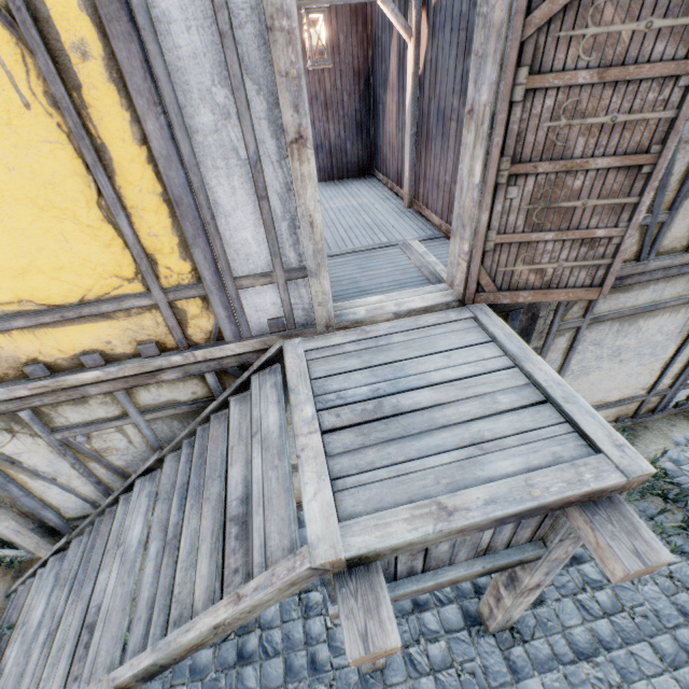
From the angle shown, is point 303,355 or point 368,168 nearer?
point 303,355

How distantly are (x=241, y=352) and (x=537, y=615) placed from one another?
4.28 m

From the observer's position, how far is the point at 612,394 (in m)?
4.94

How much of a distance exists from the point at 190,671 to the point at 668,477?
21.1 ft

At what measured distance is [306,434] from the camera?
7.18 ft

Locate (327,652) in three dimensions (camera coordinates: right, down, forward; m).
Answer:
(-0.18, 3.31, 3.70)

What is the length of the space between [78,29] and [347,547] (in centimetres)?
288

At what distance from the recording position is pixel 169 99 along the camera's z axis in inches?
75.6

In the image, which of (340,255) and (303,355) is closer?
(303,355)

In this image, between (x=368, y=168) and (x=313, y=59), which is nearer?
(x=313, y=59)

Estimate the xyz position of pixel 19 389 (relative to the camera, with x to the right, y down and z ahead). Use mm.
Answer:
(-2626, 361, 2787)

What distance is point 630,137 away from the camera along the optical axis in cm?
229

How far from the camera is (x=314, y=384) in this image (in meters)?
2.57

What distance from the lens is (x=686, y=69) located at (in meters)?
2.06

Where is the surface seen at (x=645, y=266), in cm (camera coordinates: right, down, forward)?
(303, -79, 347)

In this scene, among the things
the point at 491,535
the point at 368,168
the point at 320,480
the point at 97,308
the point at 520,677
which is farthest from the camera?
the point at 368,168

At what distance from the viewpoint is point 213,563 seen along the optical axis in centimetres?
216

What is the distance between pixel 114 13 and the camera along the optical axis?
168 centimetres

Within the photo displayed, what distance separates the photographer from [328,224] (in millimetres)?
5367

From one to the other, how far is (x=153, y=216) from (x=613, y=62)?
3002 mm

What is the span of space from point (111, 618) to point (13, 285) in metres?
2.52

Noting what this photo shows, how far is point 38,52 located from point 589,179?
336 centimetres

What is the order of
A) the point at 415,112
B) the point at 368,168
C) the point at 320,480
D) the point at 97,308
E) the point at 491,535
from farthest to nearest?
the point at 368,168
the point at 415,112
the point at 97,308
the point at 491,535
the point at 320,480
